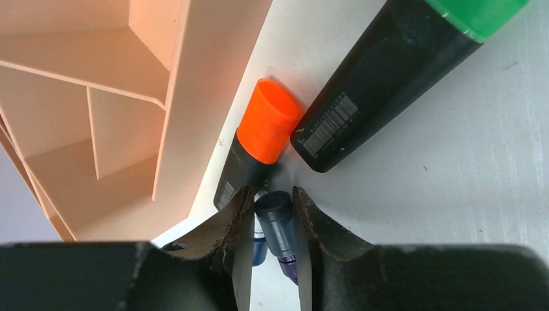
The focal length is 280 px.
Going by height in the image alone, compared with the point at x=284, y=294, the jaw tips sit higher.
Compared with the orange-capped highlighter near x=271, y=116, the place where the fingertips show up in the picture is lower.
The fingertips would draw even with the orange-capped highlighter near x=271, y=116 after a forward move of 0.9cm.
